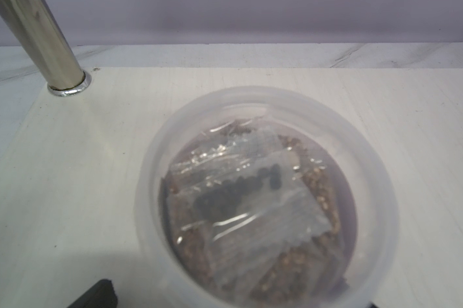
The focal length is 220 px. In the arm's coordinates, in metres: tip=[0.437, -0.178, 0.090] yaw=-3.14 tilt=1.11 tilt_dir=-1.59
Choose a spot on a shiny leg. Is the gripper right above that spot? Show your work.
Shiny leg: pixel (53, 43)
Going straight down, the gripper lands at: (225, 292)
Error right in the image ~ -0.114 m
Error up in the image ~ 0.130 m
Image right, in the arm's axes = (cos(yaw), sin(yaw)) = (cos(-3.14), sin(-3.14)) = (-1.000, -0.002)
Image up, in the arm's axes = (-sin(yaw), cos(yaw)) = (0.002, -1.000)
Move = error right * image right + error up * image up = -0.114 * (-1.000, -0.002) + 0.130 * (0.002, -1.000) = (0.114, -0.130) m
Goal = tip + move = (0.437, -0.178) + (0.114, -0.130) = (0.551, -0.308) m
Distance to move = sqrt(0.114**2 + (-0.130)**2) = 0.173 m
Lined up (within 0.02 m)? 0.173 >= 0.02, so no
